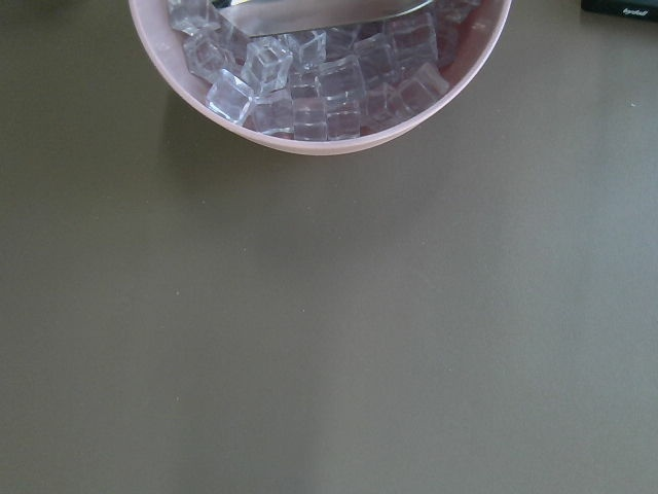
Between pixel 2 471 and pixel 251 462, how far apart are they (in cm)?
16.7

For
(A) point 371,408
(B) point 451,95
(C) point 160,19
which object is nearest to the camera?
(B) point 451,95

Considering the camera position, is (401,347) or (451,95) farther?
(401,347)

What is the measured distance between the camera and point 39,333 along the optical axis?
324 millimetres

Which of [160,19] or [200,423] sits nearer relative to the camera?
[160,19]

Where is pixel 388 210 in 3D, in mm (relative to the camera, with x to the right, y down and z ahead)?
(40, -24, 327)

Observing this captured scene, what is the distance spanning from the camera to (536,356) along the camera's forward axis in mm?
314

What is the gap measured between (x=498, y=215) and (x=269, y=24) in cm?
19.0

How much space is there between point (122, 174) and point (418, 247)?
21.3 centimetres

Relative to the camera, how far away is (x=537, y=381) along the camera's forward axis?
1.025 feet

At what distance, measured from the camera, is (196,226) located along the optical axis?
32.9 cm

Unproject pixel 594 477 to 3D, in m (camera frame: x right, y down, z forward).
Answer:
(0.170, 0.149, 0.305)

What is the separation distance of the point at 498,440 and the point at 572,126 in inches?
8.63

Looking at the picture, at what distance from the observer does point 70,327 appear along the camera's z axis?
0.324m

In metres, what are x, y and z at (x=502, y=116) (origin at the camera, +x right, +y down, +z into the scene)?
(0.120, -0.090, 0.332)

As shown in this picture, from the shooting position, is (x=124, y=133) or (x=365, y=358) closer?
(x=365, y=358)

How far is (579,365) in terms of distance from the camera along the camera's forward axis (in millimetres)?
313

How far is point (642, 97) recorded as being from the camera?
331 mm

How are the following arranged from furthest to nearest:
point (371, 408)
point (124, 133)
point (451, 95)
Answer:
point (124, 133) > point (371, 408) > point (451, 95)

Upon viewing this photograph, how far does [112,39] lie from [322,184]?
0.616 ft

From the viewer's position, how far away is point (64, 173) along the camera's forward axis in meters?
0.336

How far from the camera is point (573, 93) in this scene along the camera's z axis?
1.091 feet

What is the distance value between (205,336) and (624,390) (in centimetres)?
28.0
